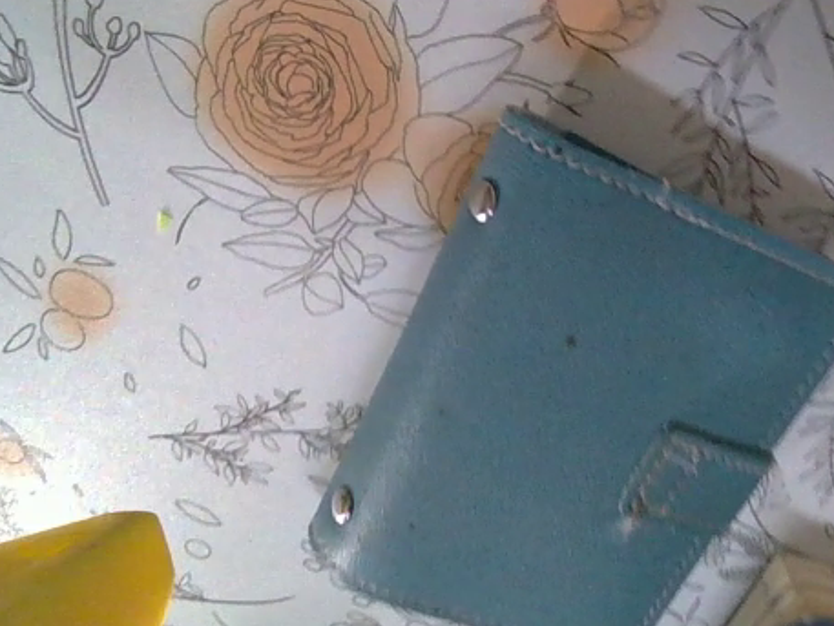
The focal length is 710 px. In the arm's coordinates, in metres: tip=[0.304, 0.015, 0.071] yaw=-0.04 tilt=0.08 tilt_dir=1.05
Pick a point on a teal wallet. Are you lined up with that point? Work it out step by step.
Teal wallet: at (592, 444)
Going straight down, the gripper lands at: (508, 381)
Offset right in the picture ≈ 0.016 m
Offset up in the picture ≈ -0.014 m
Picture right, in the arm's axes = (cos(yaw), sin(yaw)) = (cos(-0.04), sin(-0.04)) = (0.999, -0.040)
Picture up, in the arm's axes = (-sin(yaw), cos(yaw)) = (0.040, 0.999)
Move = offset right * picture right + offset up * picture up = 0.016 * (0.999, -0.040) + (-0.014) * (0.040, 0.999) = (0.015, -0.015) m
Target = tip + move = (0.304, 0.015) + (0.015, -0.015) = (0.319, 0.000) m
Length of the move = sqrt(0.015^2 + (-0.015)^2) = 0.021 m
Lined up (within 0.02 m)? 0.021 >= 0.02, so no
